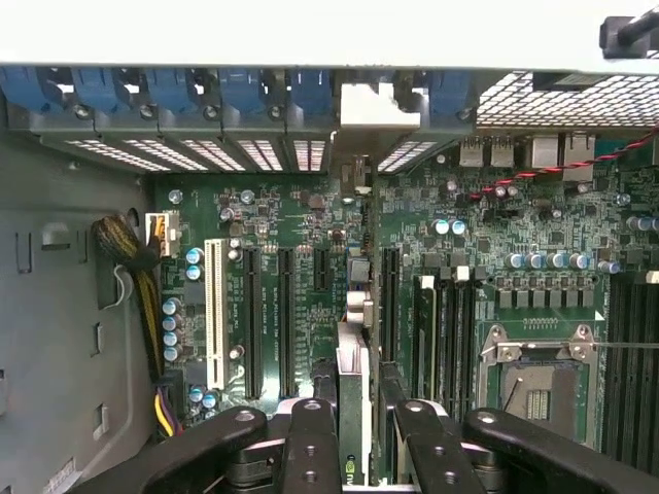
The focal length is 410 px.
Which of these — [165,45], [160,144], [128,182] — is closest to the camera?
[165,45]

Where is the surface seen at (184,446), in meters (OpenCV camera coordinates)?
(-0.031, 0.042, 0.087)

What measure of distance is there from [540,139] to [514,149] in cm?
1.8

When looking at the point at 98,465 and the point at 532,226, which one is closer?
the point at 98,465

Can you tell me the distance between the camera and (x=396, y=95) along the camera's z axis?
0.129 metres

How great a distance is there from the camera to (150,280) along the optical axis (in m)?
0.217

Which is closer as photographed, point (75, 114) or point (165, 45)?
point (165, 45)

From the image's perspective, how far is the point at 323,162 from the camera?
0.638ft

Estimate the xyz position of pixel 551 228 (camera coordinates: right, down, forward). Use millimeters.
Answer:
(136, -14, 246)

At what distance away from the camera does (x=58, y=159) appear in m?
0.153

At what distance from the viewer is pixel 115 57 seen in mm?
86

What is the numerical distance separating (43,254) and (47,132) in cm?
4.5

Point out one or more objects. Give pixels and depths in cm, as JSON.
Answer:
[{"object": "CPU socket", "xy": [535, 376], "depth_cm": 25.0}, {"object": "motherboard", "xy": [279, 220], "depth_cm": 23.9}, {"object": "gpu", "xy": [352, 395], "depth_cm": 12.9}]

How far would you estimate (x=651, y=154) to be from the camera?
224mm

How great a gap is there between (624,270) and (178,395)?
0.280 meters

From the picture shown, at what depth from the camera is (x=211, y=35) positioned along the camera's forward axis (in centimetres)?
8.7

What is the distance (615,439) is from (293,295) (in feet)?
0.737

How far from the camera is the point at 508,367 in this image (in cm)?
24.8
